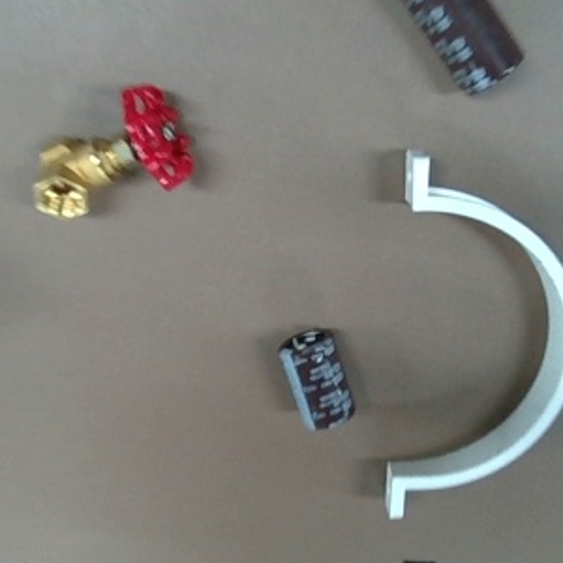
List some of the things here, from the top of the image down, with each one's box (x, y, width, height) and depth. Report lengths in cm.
- brass valve: [34, 86, 159, 134], 32.7 cm
- black cylindrical capacitor: [280, 328, 75, 102], 37.8 cm

